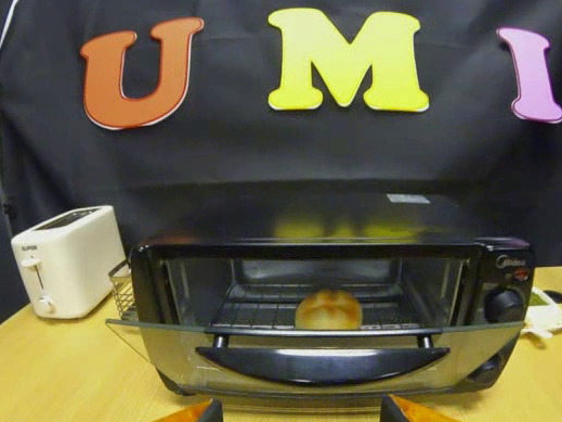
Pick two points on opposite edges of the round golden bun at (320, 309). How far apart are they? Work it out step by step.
Actual size ≈ 6.2 cm
Opposite edges: (297, 309), (361, 309)
Apparent size = 361 − 297 = 64 px
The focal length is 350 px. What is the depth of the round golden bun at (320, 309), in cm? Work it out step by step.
Depth = focal length × actual size ÷ apparent size = 350 × 6.2 ÷ 64 = 33.9 cm
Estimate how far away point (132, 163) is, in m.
0.617
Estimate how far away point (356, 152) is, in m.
0.624
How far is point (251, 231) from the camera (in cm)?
25.6
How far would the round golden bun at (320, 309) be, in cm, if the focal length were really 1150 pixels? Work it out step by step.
Depth = focal length × actual size ÷ apparent size = 1150 × 6.2 ÷ 64 = 111.4 cm
